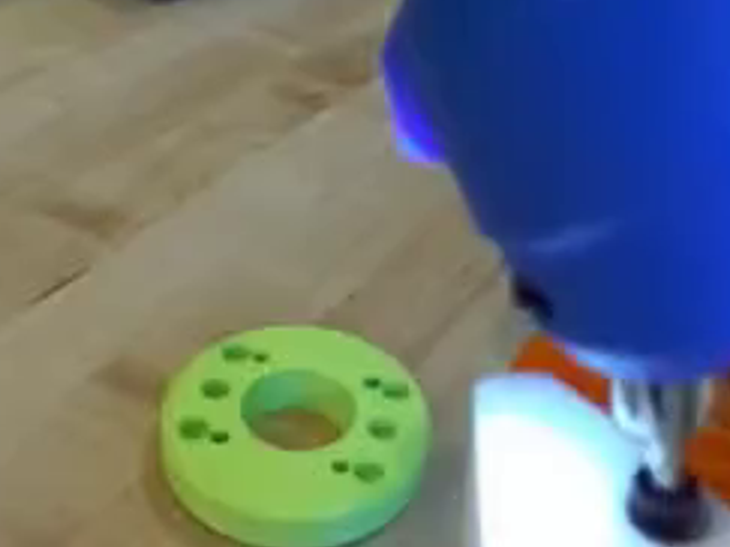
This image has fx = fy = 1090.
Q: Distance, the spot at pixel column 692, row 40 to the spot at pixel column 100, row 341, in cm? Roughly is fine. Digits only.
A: 34
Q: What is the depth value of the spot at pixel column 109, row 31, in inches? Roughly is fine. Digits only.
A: 24
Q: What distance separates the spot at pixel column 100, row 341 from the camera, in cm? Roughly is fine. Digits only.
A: 41
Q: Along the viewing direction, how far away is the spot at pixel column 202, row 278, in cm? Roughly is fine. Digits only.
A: 45
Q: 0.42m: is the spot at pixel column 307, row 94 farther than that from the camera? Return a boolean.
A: True
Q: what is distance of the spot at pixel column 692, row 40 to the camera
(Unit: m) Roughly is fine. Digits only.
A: 0.10
